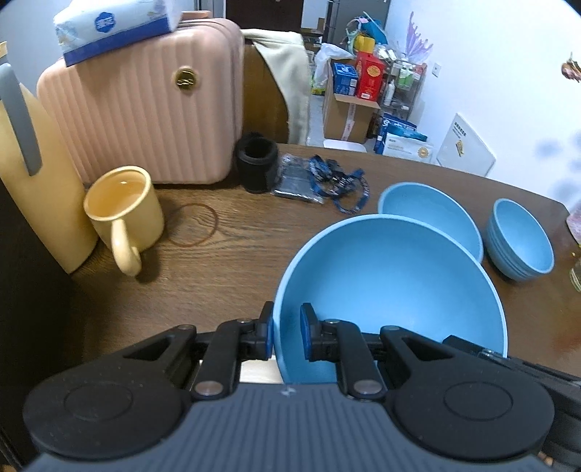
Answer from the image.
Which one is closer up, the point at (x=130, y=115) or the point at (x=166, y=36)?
The point at (x=166, y=36).

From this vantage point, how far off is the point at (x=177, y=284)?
30.3 centimeters.

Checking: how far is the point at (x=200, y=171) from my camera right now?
36.3 centimeters.

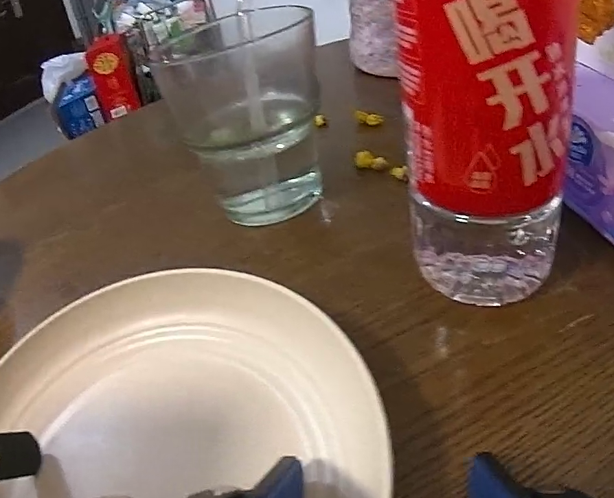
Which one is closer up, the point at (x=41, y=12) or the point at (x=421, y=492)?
The point at (x=421, y=492).

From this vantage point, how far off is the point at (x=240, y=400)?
19.0 centimeters.

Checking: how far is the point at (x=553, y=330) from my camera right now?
18.9 centimeters.

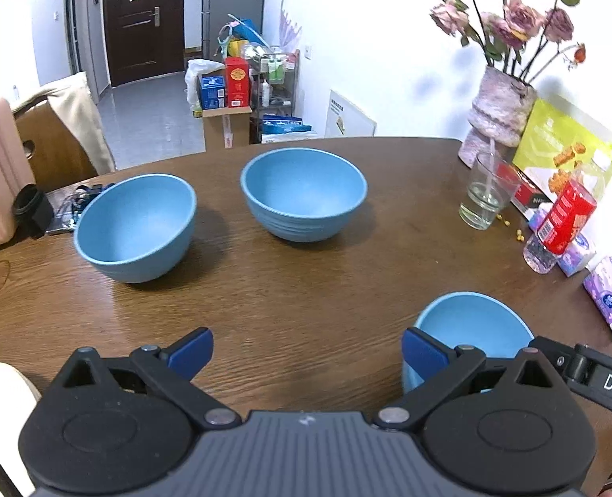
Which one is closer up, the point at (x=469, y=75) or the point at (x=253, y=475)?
The point at (x=253, y=475).

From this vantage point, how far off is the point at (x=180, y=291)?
31.1 centimeters.

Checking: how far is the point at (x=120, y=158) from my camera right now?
191.9 centimeters.

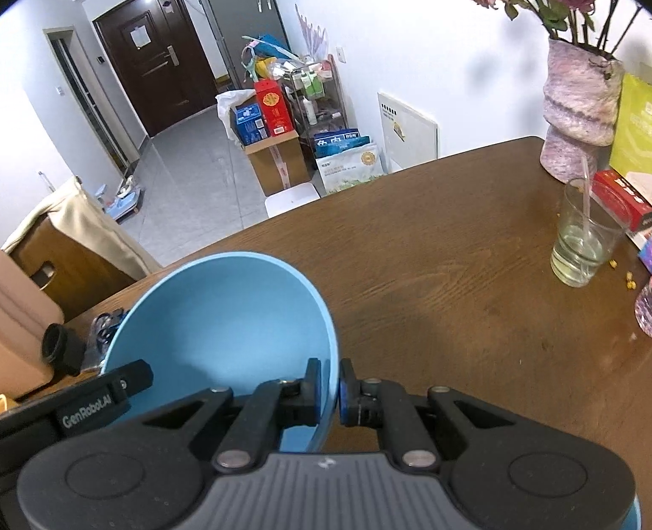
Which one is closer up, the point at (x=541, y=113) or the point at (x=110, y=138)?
The point at (x=541, y=113).

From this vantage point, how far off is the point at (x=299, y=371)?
17.2 centimeters.

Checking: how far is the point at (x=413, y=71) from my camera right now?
89.8 centimeters.

